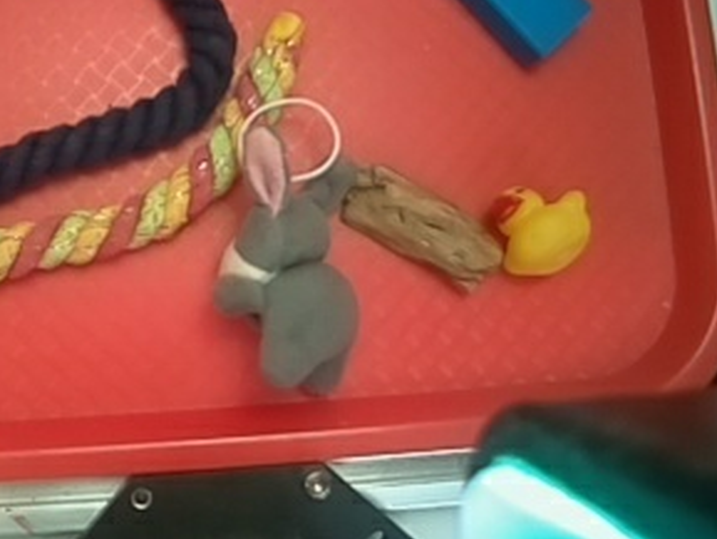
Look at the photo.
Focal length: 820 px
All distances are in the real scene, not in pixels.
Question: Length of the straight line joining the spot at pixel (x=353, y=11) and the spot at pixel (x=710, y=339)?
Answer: about 17.1 cm

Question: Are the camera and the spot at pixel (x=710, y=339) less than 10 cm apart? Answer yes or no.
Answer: no

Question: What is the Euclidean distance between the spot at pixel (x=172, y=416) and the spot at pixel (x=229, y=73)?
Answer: about 11.9 cm

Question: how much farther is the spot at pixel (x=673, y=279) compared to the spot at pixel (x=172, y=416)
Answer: about 4.8 cm

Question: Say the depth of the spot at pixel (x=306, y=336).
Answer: about 26.2 cm

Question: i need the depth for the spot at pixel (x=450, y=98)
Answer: about 30.9 cm

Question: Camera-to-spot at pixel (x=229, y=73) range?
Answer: about 27.6 cm

